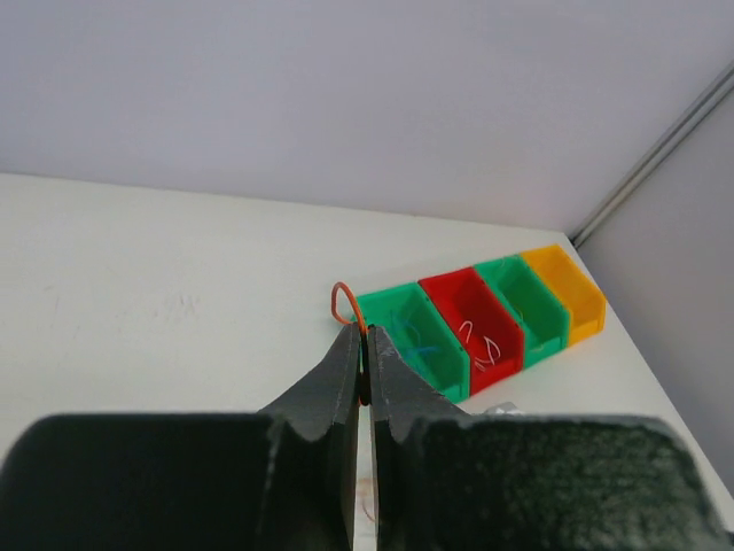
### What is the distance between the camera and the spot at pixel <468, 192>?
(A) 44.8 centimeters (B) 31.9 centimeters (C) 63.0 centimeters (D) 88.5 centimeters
D

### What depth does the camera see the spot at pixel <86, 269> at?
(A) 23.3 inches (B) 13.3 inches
A

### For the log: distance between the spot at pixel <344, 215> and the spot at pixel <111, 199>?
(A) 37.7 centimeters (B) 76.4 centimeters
A

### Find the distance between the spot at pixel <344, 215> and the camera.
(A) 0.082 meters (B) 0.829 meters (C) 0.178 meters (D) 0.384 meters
B

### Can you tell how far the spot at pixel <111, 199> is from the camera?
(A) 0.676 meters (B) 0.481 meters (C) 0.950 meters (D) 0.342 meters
A

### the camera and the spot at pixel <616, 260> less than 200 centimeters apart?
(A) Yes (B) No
A

